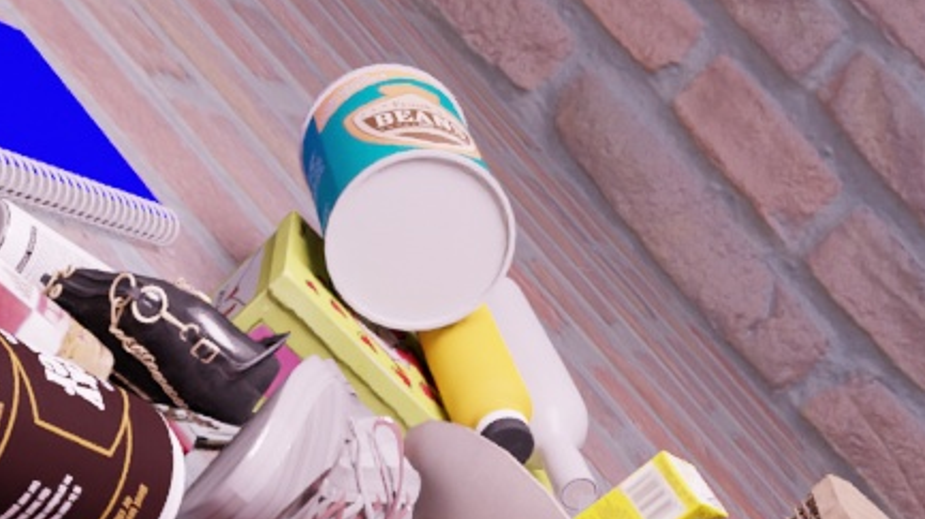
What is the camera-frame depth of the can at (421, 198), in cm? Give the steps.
Opposite edges: (408, 65), (408, 333)
Actual span across the view: about 14.7 cm
Span in the image = 333 - 65 = 268 px
Focal length: about 1960 px
Depth = focal length * actual span / span in the image = 1960 * 14.7 / 268 = 107.5 cm
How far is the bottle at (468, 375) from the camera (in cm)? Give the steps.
Opposite edges: (459, 321), (523, 464)
Actual span across the view: about 8.4 cm
Span in the image = sqrt((523 - 459)^2 + (464 - 321)^2) = 157 px
Depth = focal length * actual span / span in the image = 1960 * 8.4 / 157 = 104.9 cm
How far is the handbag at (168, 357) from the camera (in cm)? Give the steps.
Opposite edges: (61, 272), (261, 405)
Actual span across the view: about 10.1 cm
Span in the image = sqrt((261 - 61)^2 + (405 - 272)^2) = 240 px
Depth = focal length * actual span / span in the image = 1960 * 10.1 / 240 = 82.5 cm
